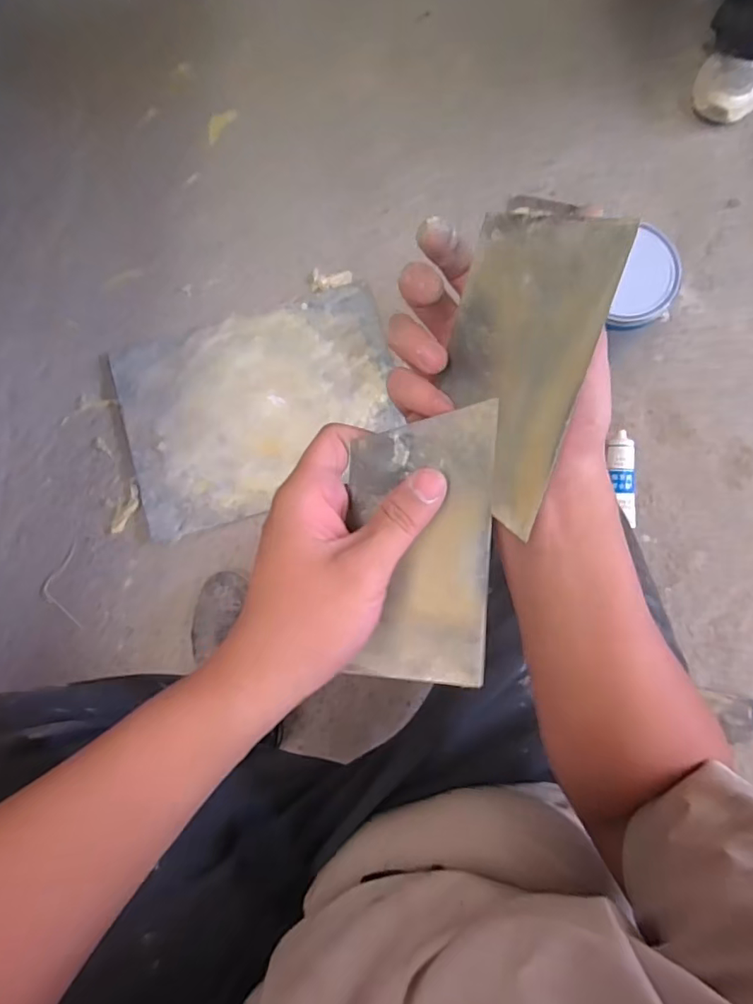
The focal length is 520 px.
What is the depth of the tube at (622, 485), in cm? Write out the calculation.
Opposite edges: (624, 429), (629, 524)
Actual size ≈ 14.7 cm
Size in the image = √((629 - 624)² + (524 - 429)²) = 95 px
Depth = focal length · actual size / size in the image = 520 · 14.7 / 95 = 80.5 cm
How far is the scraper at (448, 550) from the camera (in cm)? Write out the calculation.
Opposite edges: (430, 417), (418, 682)
Actual size ≈ 13.8 cm
Size in the image = √((430 - 418)² + (682 - 417)²) = 265 px
Depth = focal length · actual size / size in the image = 520 · 13.8 / 265 = 27.1 cm
